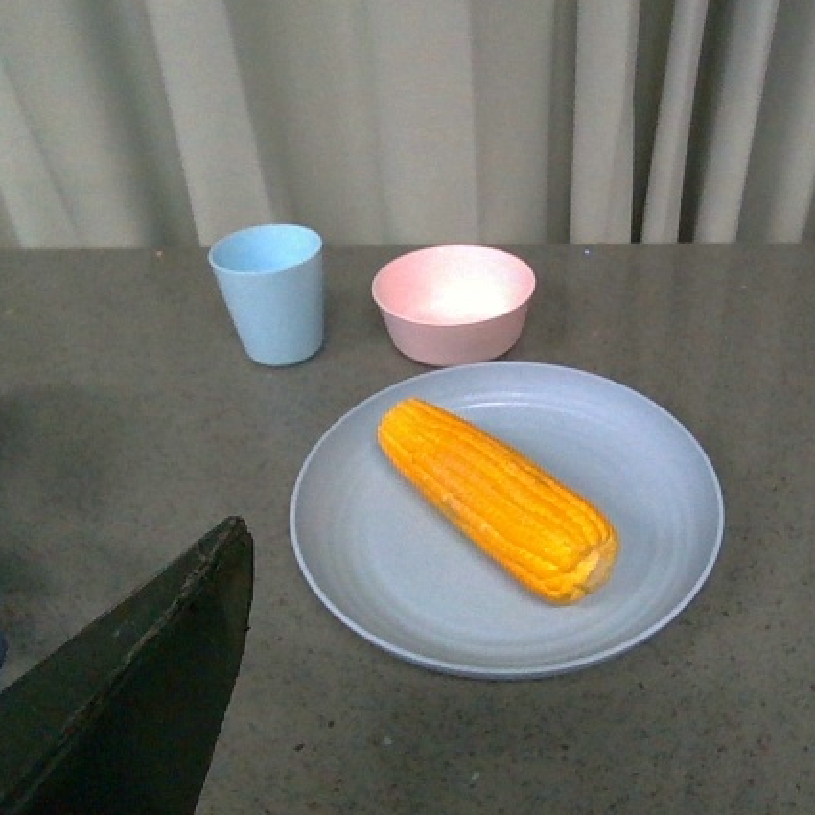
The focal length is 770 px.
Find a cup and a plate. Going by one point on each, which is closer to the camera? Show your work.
Cup: at (275, 336), depth ~ 52.8 cm
Plate: at (384, 560), depth ~ 38.5 cm
Comparison: 38.5 < 52.8
Closer to the camera: plate
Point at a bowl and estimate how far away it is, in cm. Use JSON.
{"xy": [453, 302], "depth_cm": 60.5}
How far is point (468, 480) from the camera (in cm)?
37.9
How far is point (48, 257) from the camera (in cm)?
69.5
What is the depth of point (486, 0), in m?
0.59
